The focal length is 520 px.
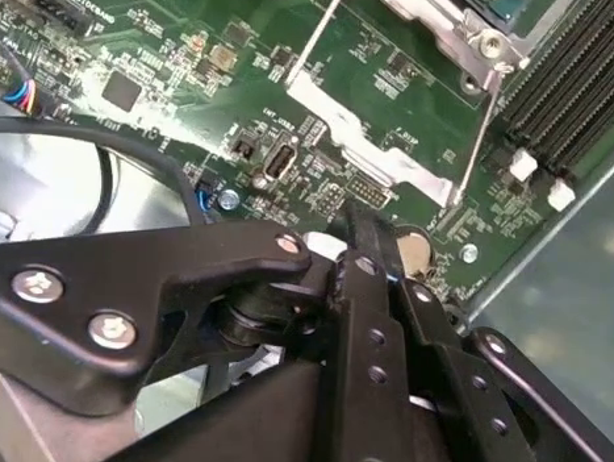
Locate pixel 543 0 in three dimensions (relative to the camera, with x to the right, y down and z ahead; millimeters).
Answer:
(81, -78, 177)

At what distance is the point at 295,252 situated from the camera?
0.114m

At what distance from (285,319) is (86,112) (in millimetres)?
125

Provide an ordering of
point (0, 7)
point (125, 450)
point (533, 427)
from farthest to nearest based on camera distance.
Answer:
1. point (0, 7)
2. point (533, 427)
3. point (125, 450)

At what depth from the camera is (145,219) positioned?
223mm

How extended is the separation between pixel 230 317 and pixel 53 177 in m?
0.143

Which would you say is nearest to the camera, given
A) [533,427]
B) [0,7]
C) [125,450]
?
[125,450]

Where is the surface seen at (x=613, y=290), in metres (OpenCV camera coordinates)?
(0.103, 0.020, 0.169)

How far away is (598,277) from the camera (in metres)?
0.178

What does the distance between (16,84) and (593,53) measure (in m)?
0.198

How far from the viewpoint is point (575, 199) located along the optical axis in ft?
0.680

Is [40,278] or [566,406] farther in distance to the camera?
[566,406]

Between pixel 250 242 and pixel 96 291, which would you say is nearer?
pixel 96 291

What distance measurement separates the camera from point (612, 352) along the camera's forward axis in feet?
0.515

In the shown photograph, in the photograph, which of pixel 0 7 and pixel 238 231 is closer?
pixel 238 231

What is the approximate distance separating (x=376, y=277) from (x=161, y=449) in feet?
0.237

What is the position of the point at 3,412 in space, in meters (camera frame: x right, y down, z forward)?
(-0.040, 0.024, 0.067)

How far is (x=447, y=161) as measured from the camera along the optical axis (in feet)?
0.666

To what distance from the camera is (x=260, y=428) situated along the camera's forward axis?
70 mm

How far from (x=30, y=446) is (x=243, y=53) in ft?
0.495

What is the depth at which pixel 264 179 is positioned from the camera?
191 mm

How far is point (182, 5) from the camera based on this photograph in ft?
0.585

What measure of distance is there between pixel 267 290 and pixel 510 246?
14.7 centimetres
